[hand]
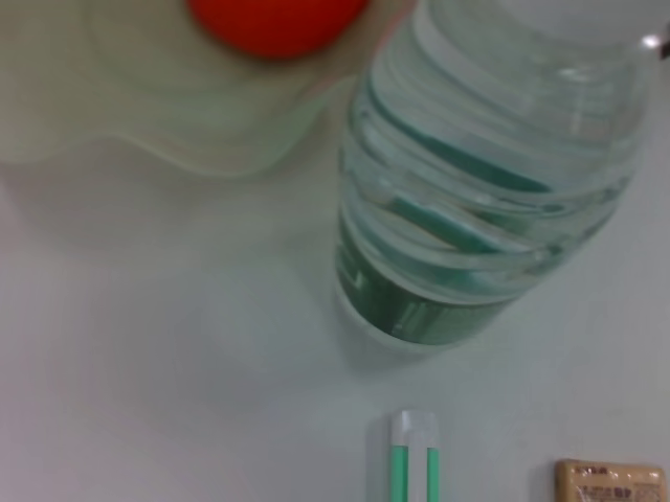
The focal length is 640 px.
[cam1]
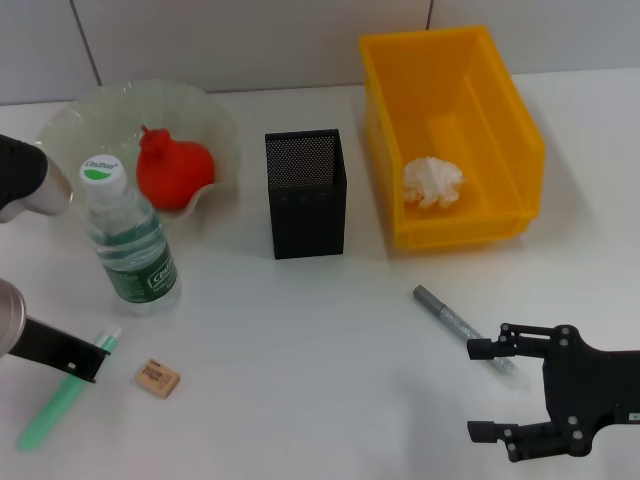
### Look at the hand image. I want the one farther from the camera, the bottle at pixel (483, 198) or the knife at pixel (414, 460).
That would be the knife.

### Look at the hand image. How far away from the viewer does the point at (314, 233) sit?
Its depth is about 24.4 centimeters.

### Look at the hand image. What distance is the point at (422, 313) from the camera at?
16.6 centimeters.

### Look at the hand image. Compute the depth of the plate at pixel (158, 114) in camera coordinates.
About 25.6 centimeters from the camera.

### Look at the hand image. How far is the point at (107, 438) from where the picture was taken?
22.1 centimeters or so.

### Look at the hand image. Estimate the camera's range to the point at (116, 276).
23.8 centimeters or so.

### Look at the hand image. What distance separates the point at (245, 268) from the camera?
That's 23.9 centimeters.

